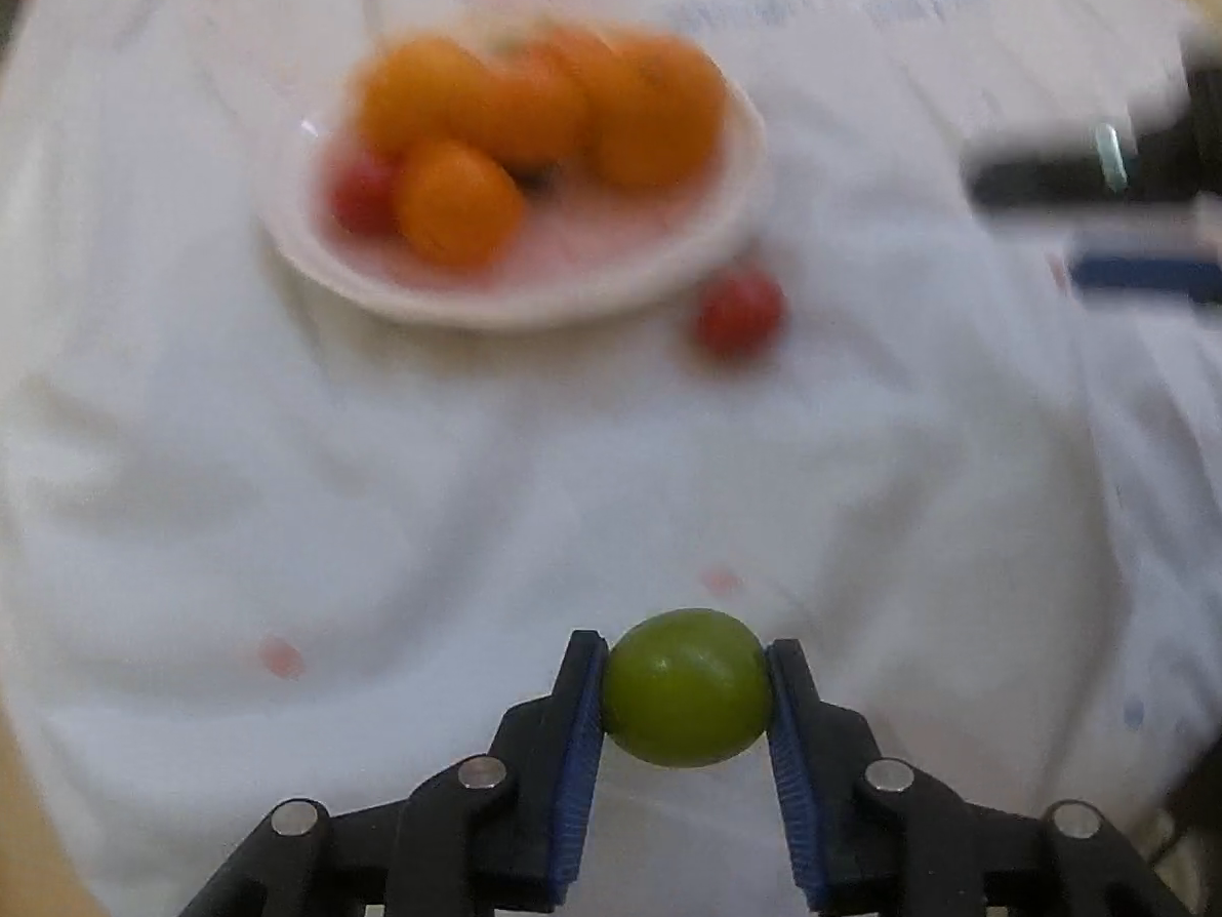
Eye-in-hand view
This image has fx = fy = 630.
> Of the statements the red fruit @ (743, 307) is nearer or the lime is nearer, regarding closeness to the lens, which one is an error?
The red fruit is nearer
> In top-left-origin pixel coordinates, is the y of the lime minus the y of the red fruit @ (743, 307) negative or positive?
Positive
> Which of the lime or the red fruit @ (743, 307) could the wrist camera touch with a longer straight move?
The red fruit
